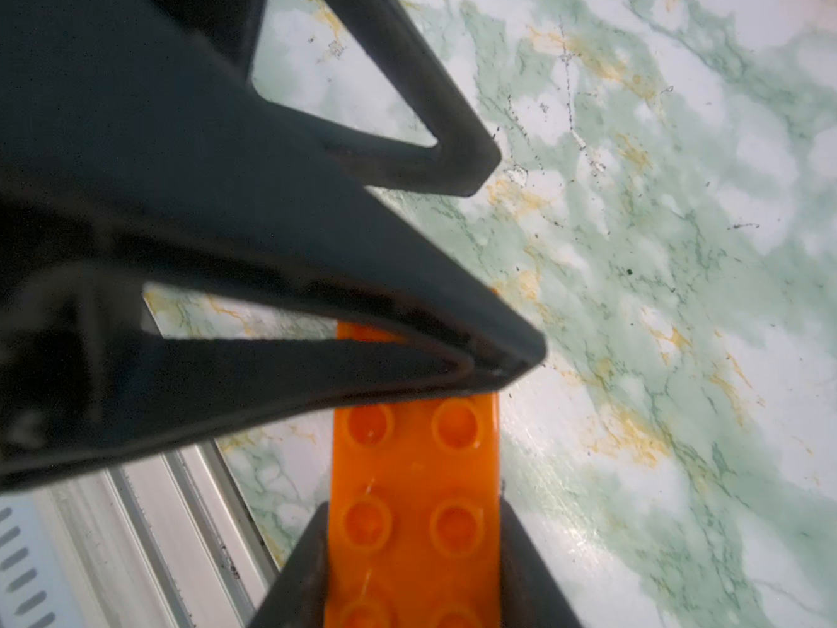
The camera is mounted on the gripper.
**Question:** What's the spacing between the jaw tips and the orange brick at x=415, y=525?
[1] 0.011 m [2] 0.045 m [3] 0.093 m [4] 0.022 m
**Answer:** 4

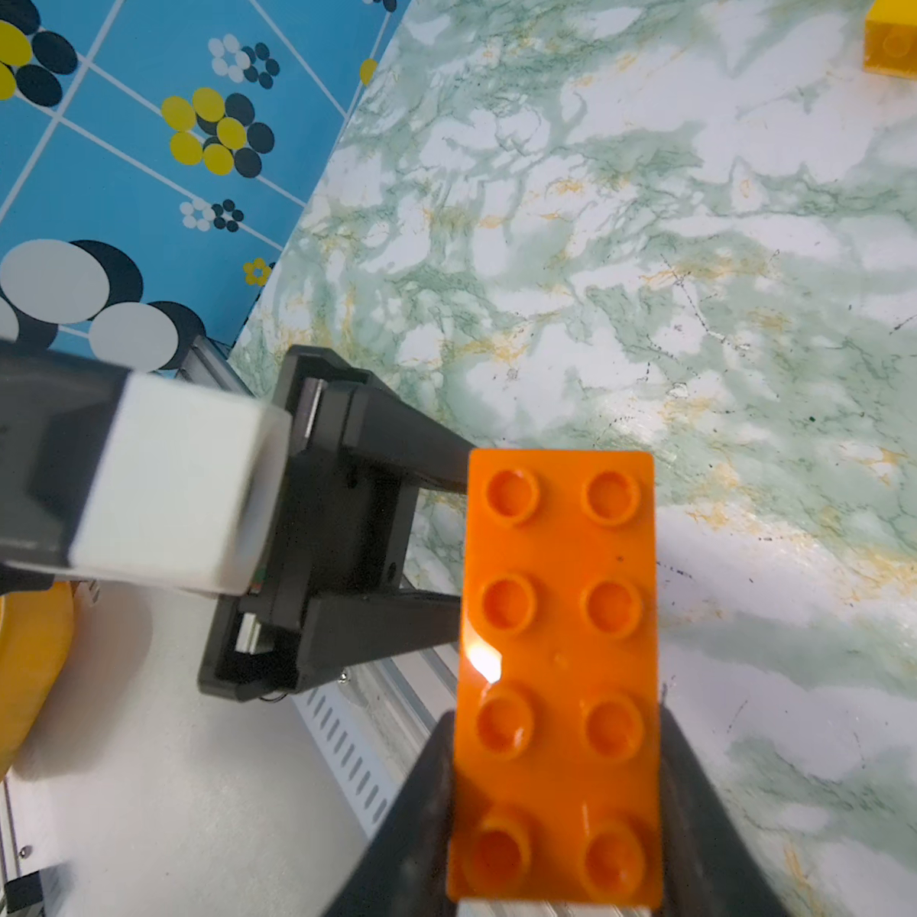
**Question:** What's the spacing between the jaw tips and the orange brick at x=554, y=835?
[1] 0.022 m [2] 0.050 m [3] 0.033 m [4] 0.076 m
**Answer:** 1

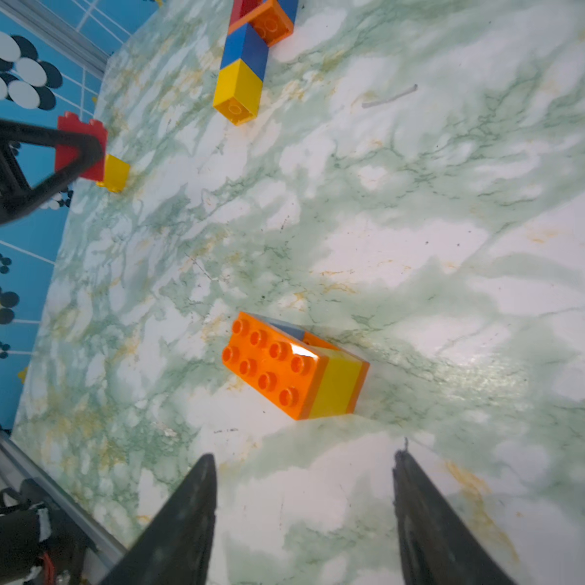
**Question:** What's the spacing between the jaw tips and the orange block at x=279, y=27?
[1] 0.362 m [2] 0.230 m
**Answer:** 1

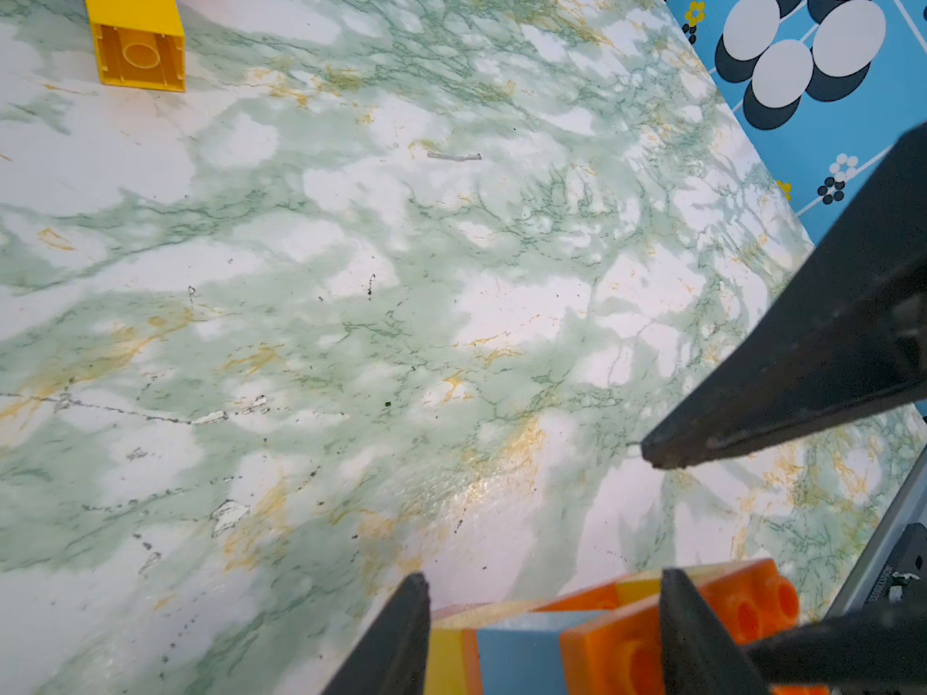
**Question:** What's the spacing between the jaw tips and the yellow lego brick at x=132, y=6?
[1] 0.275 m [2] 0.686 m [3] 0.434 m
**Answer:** 1

